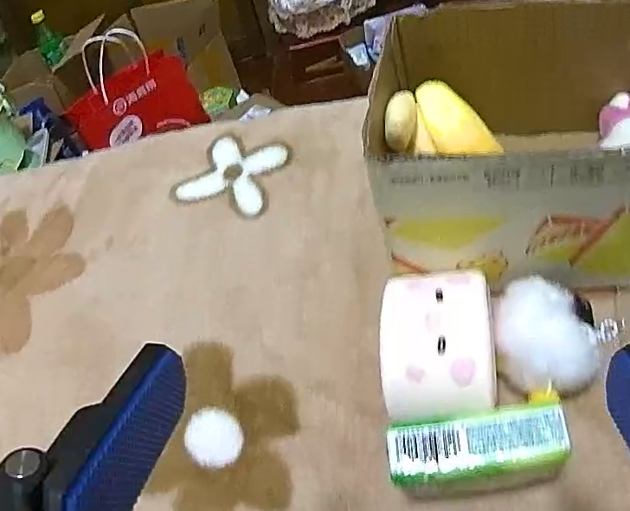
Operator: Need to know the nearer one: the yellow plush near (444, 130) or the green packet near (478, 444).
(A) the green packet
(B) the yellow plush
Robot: (A)
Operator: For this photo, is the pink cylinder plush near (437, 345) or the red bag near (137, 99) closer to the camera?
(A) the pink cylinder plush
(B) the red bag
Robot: (A)
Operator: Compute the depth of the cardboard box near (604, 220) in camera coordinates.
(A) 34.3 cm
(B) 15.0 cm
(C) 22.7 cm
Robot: (C)
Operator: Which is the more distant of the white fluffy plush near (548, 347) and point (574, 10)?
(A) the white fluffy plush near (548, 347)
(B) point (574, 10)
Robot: (B)
